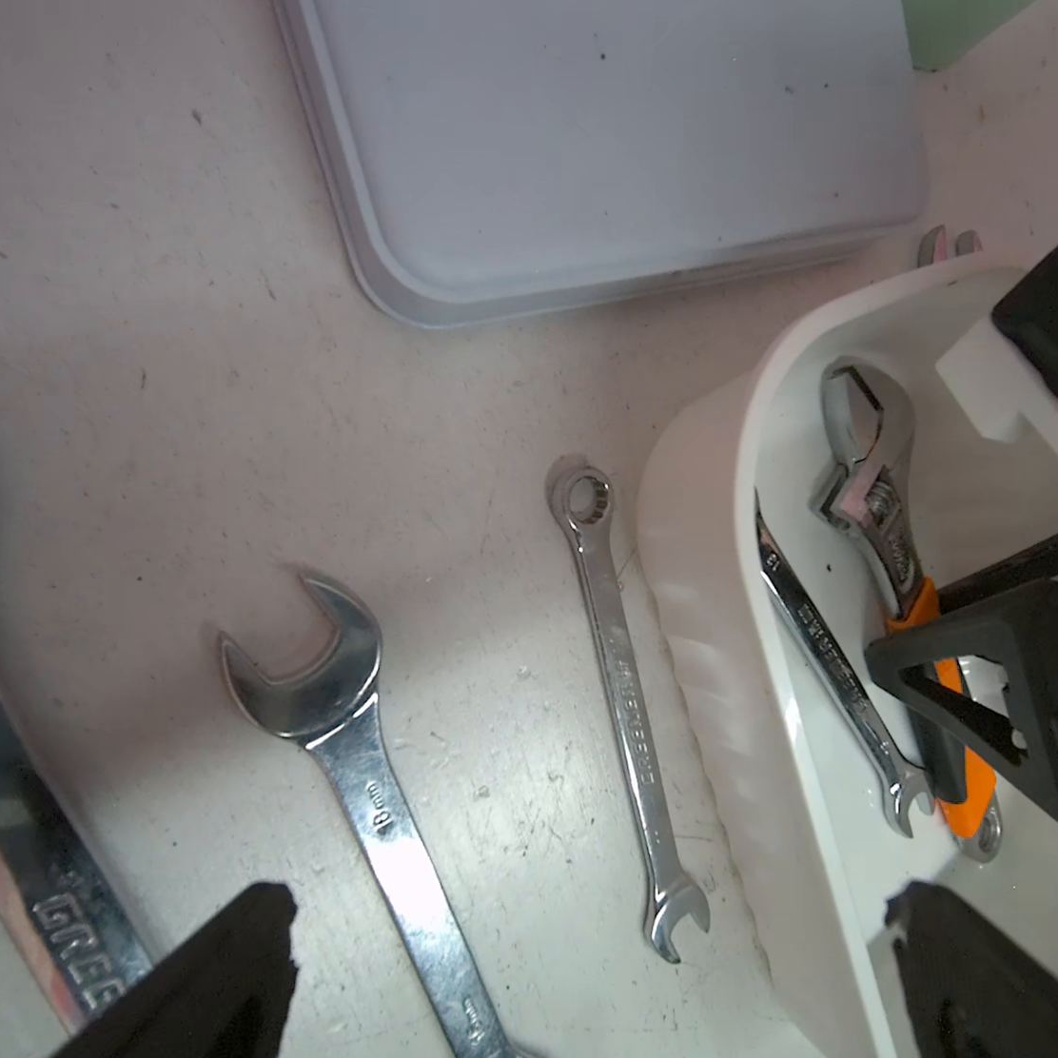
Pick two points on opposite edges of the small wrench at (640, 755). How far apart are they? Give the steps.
True span ≈ 13.9 cm
Opposite edges: (576, 466), (677, 922)
Span in the image = √((677 − 576)² + (922 − 466)²) = 467 px
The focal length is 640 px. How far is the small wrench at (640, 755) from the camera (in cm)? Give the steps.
Distance from the camera = focal length × true span ÷ span in the image = 640 × 13.9 ÷ 467 = 19.0 cm
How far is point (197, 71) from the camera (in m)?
0.146
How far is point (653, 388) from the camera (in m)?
0.203
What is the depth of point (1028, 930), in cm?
24.6
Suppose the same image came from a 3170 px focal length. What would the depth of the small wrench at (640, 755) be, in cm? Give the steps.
Distance from the camera = focal length × true span ÷ span in the image = 3170 × 13.9 ÷ 467 = 94.4 cm
